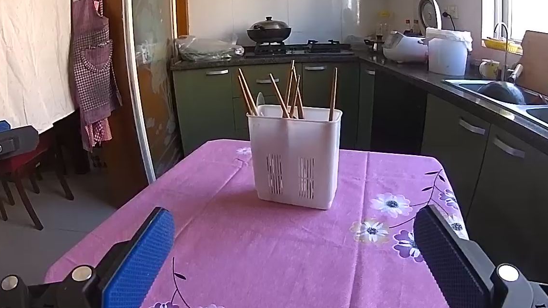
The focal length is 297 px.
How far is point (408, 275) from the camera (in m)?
0.33
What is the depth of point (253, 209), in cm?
48.4
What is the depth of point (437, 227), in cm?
9.0
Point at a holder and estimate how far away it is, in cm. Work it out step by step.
Position in the image: (295, 157)
Opposite edges: (252, 154), (337, 159)
Size in the image = sqrt((337 - 252)**2 + (159 - 154)**2) = 85 px
Real size ~ 13.7 cm
Distance from the camera = focal length * real size / size in the image = 297 * 13.7 / 85 = 47.9 cm
